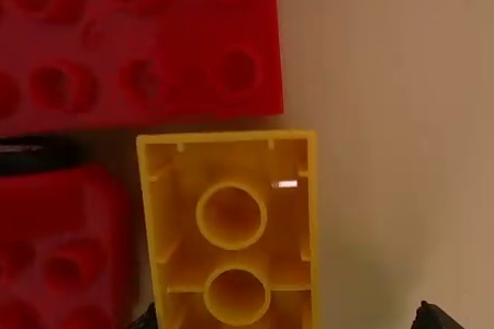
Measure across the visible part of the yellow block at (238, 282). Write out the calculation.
Real size ~ 3.1 cm
Endpoints: (153, 284), (316, 281)
Apparent size = sqrt((316 - 153)**2 + (284 - 281)**2) = 163 px
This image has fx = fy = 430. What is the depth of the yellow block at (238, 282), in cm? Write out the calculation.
Distance from the camera = focal length * real size / apparent size = 430 * 3.1 / 163 = 8.2 cm
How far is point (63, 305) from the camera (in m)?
0.09
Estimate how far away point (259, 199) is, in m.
0.08
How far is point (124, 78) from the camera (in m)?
0.08
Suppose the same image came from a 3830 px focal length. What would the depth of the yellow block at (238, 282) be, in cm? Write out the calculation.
Distance from the camera = focal length * real size / apparent size = 3830 * 3.1 / 163 = 72.8 cm
